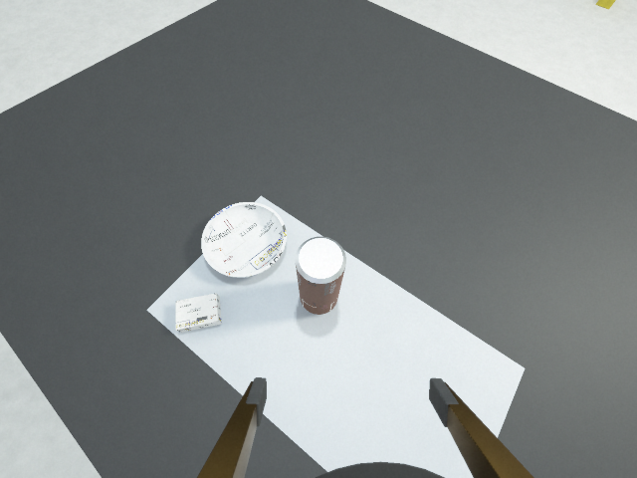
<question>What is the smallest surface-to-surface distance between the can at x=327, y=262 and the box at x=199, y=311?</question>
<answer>about 109mm</answer>
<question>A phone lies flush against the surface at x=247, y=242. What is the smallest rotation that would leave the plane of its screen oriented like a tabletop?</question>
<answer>about 0°</answer>
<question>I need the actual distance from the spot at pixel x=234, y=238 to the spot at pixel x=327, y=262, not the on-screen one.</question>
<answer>about 212mm</answer>
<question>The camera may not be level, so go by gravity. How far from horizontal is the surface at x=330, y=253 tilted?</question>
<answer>about 0°</answer>
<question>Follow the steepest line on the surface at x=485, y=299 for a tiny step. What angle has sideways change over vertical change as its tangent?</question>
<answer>about 90°</answer>
